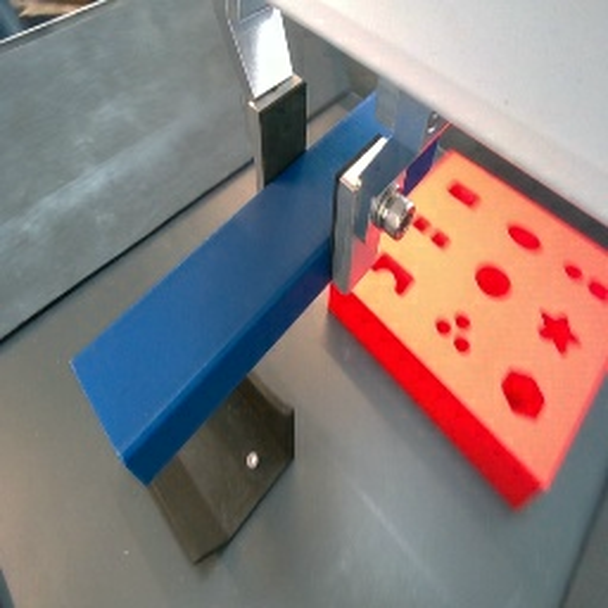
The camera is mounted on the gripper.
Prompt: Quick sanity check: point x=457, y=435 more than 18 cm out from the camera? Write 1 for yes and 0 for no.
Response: 1

